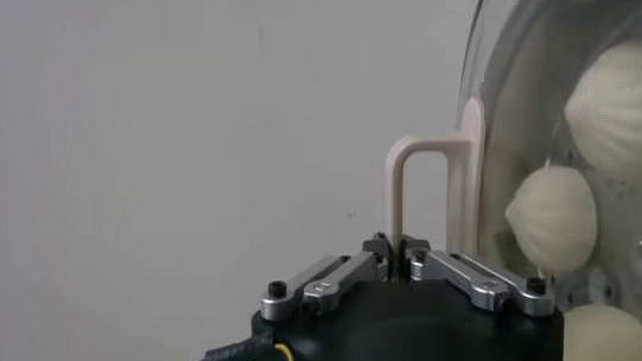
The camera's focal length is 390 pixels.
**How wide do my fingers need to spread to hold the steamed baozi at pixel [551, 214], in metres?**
roughly 0.060 metres

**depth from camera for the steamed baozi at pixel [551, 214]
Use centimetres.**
Roughly 28.1 centimetres from the viewpoint.

